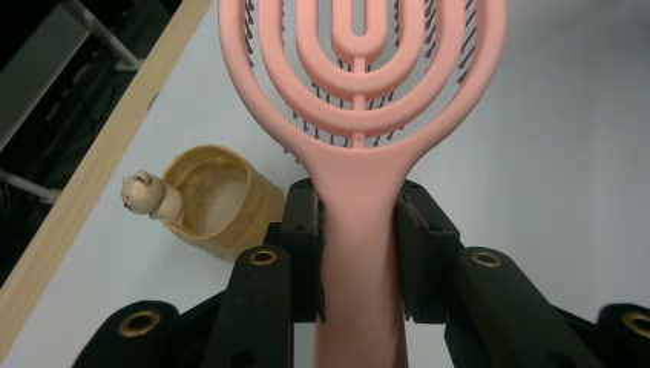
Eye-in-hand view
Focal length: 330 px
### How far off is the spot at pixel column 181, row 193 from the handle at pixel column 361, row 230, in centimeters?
20.7

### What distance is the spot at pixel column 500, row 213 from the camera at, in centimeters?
23.6

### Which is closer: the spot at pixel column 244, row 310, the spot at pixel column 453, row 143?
spot at pixel column 244, row 310

